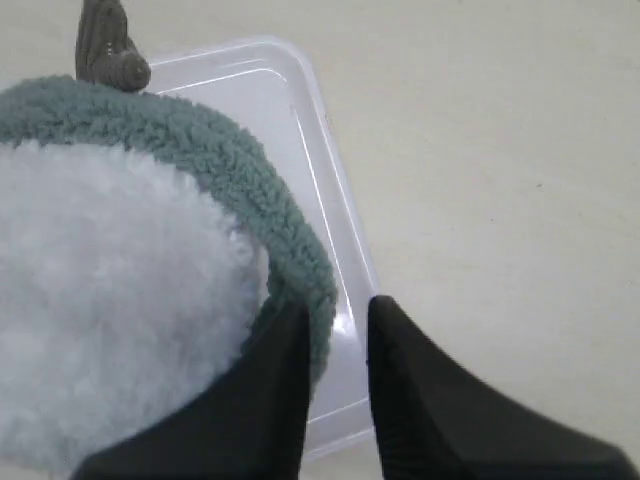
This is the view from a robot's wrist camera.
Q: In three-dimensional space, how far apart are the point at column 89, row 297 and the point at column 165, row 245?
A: 21 mm.
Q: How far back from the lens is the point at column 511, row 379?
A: 332 mm.
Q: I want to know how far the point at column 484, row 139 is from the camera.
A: 349 mm.
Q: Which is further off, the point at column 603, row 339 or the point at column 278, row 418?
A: The point at column 603, row 339.
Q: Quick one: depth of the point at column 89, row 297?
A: 118 mm.
